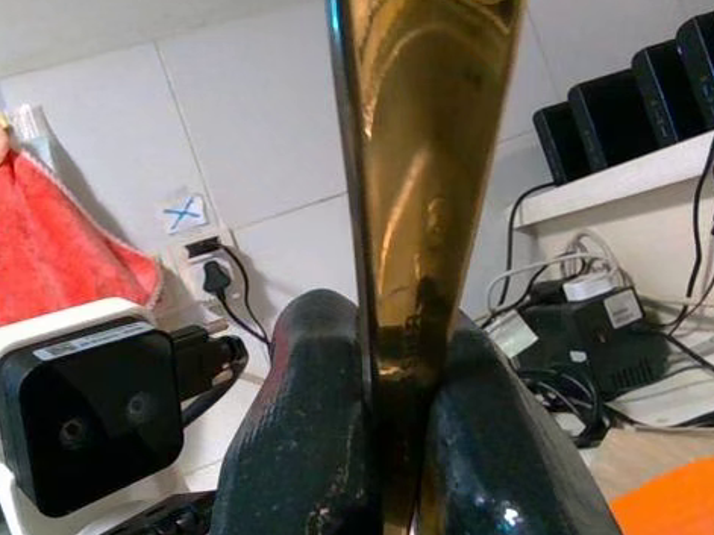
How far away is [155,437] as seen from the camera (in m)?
0.158

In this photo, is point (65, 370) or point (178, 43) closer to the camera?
point (65, 370)

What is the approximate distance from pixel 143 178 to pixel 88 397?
689 millimetres

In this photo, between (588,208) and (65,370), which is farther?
(588,208)

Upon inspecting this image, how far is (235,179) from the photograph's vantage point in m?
0.813

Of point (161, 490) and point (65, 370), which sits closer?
point (65, 370)

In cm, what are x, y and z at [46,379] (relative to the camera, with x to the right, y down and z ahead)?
(-7.4, 2.7, 14.0)

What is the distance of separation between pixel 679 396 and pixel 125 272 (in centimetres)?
62.0

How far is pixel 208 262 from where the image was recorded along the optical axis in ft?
2.497

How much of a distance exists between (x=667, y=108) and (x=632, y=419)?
33.3 centimetres

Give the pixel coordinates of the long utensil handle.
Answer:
[423,179]

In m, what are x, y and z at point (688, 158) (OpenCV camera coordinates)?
(0.313, -0.103, 0.585)

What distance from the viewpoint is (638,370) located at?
0.668 metres

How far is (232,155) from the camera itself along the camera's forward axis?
81.5 cm

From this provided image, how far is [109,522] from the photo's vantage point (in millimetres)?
157

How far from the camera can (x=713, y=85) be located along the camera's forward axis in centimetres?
60.2

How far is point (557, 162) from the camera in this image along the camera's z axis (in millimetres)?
845

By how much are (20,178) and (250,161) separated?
287 millimetres
